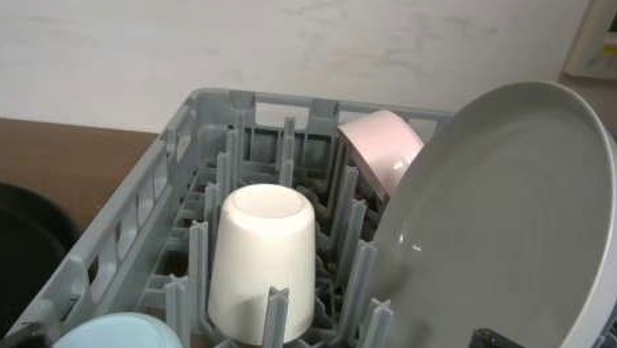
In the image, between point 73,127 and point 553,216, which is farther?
point 73,127

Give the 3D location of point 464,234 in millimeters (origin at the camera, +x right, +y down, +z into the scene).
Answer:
(97, 38, 282)

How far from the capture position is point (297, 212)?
0.264 m

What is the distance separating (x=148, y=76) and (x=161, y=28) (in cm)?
6.9

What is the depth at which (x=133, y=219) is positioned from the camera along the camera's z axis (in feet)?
0.941

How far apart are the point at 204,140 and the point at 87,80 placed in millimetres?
225

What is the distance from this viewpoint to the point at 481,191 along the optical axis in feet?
0.915

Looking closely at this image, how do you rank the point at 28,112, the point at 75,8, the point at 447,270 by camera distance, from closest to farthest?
the point at 447,270
the point at 75,8
the point at 28,112

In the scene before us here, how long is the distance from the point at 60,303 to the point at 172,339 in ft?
0.219

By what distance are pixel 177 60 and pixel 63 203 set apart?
9.97 inches

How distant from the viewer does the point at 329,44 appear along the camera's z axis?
0.578 meters

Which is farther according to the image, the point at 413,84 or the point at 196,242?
the point at 413,84

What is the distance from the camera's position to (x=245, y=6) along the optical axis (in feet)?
1.815

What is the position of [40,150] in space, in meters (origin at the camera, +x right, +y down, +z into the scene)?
(-0.351, -0.032, 0.531)

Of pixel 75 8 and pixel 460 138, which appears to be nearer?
pixel 460 138

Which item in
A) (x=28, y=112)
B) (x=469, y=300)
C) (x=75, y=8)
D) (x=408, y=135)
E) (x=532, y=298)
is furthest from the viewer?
(x=28, y=112)

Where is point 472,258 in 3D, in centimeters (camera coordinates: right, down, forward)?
(9.7, 5.1, 26.9)

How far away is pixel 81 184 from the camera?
0.466m

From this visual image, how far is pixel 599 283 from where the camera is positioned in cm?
15.5

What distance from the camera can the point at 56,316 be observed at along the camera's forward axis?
188mm

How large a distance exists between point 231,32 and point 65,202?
0.297m

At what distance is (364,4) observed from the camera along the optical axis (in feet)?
1.832

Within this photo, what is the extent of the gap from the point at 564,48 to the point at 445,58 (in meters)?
0.145
